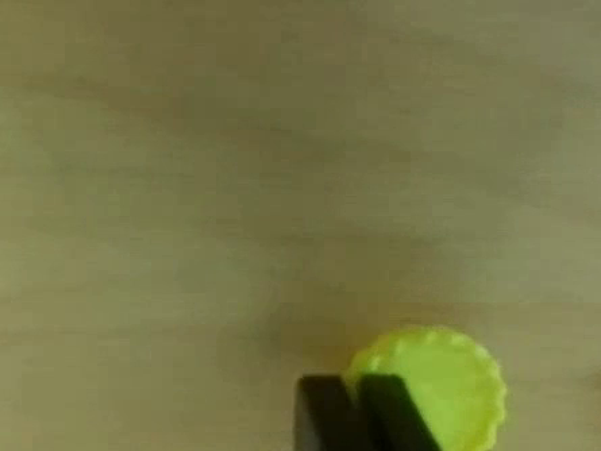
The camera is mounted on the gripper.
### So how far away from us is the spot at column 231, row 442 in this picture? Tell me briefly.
It's 7.2 in away.

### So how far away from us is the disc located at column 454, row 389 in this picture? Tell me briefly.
It's 6.9 in away.

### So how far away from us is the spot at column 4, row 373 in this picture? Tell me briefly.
It's 6.6 in away.

